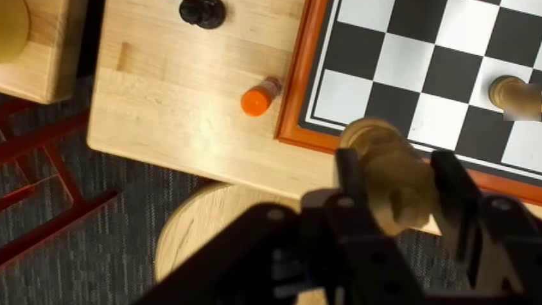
Checking pixel (83, 275) against pixel (388, 32), the one with less depth is pixel (388, 32).
Between pixel (279, 291) and pixel (160, 2), the more distant from the lens is pixel (160, 2).
Seen from the camera, pixel (470, 124) lies at a depth of thirty-seven centimetres.
Seen from the camera, pixel (399, 181) lies at a depth of sixteen centimetres.
